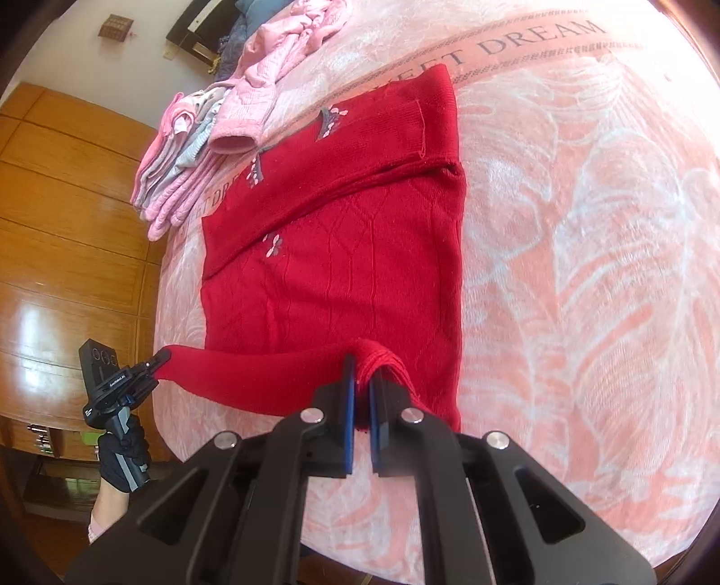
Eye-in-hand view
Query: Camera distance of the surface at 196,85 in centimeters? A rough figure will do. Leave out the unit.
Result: 126
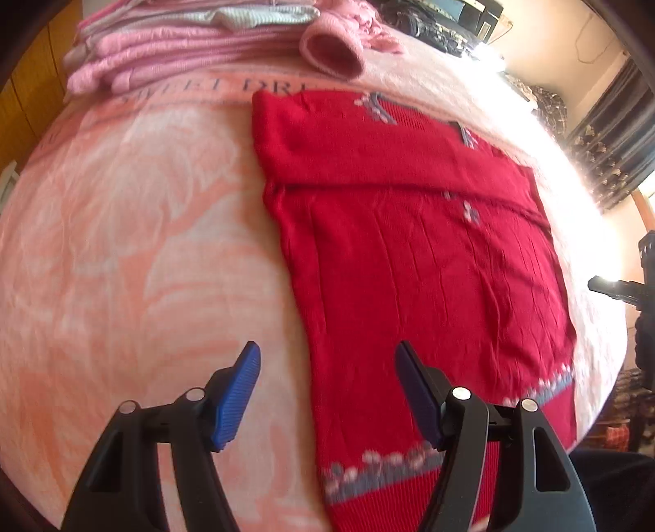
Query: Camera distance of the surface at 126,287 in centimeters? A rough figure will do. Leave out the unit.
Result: 15
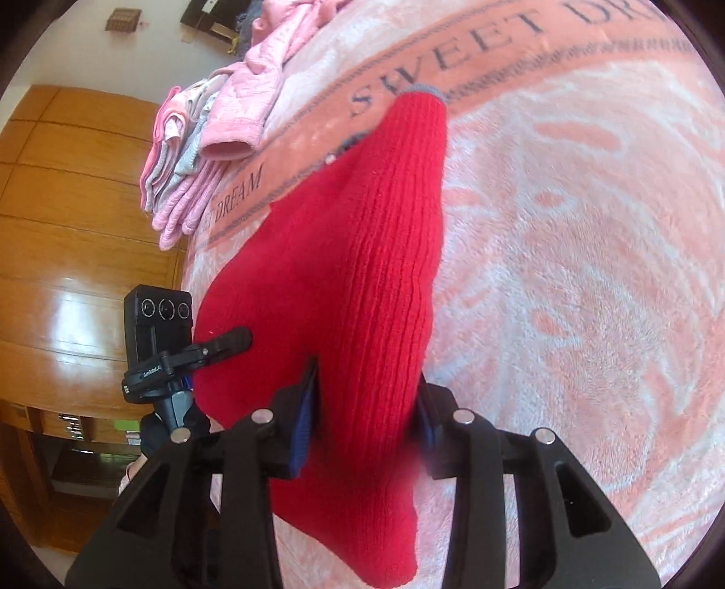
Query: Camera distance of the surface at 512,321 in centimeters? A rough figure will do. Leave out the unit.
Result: 12
